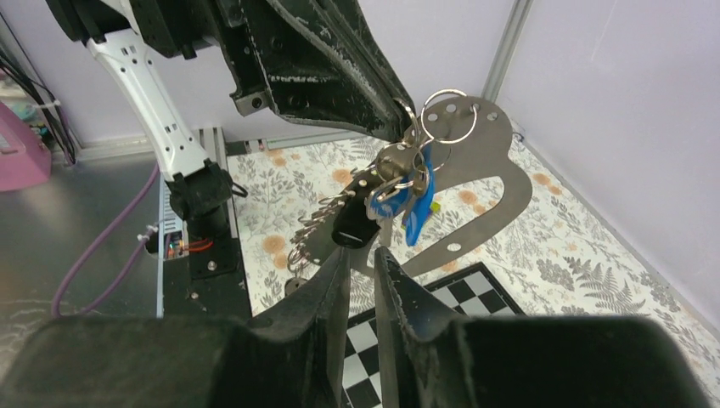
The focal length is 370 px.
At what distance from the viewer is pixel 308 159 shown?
2.640ft

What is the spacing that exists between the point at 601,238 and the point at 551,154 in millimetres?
250

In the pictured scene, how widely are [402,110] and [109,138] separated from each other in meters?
0.843

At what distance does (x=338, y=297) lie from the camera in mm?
115

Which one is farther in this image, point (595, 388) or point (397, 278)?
point (397, 278)

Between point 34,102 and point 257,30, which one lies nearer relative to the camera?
point 257,30

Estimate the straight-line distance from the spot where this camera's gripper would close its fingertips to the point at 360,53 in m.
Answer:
0.084

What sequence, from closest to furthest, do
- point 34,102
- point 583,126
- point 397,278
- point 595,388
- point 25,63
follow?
1. point 595,388
2. point 397,278
3. point 25,63
4. point 34,102
5. point 583,126

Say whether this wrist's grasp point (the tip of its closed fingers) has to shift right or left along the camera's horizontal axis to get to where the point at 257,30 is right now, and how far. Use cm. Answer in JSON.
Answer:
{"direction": "left", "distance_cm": 5.0}

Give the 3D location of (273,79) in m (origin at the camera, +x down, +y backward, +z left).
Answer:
(-0.065, -0.186, 0.046)

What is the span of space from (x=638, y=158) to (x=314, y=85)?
744 millimetres

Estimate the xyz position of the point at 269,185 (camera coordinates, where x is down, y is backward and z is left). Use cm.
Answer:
(-4.5, -73.9, 18.9)

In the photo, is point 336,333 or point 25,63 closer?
point 336,333

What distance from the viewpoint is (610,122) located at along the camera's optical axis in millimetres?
726

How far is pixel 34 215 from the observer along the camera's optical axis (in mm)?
636

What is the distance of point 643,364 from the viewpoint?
0.031m

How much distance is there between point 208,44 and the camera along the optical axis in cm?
29.8

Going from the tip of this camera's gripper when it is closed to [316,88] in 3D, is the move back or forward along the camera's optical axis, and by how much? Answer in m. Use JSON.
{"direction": "forward", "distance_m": 0.032}

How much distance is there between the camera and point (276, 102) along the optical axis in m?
0.193

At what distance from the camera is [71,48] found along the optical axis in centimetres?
63.9

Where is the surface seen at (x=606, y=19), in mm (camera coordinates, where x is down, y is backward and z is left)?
(-360, -692, -464)

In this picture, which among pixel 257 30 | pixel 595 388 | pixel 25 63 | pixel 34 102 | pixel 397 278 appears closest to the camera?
pixel 595 388

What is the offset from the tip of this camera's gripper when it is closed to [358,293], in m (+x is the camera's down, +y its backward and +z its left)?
(0.119, -0.442, 0.007)

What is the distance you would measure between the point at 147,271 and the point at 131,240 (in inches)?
3.09

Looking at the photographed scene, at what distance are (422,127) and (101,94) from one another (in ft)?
2.606

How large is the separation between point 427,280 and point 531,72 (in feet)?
2.005

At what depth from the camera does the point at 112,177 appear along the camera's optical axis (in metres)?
0.715
